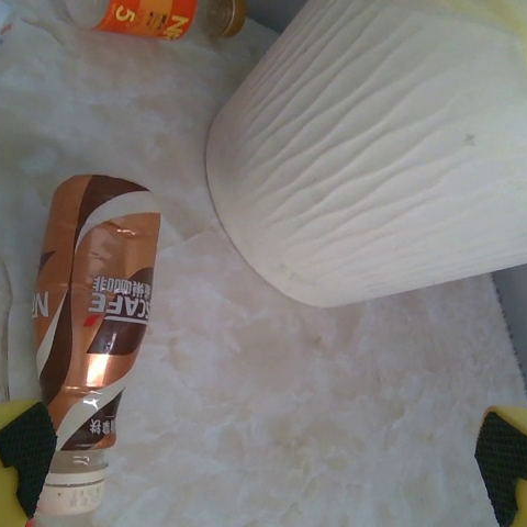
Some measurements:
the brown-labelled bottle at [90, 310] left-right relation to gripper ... Left.
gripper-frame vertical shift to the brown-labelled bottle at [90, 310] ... Down by 3.7cm.
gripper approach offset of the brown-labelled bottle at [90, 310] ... 10.6cm.
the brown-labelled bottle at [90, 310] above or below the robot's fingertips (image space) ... Above.
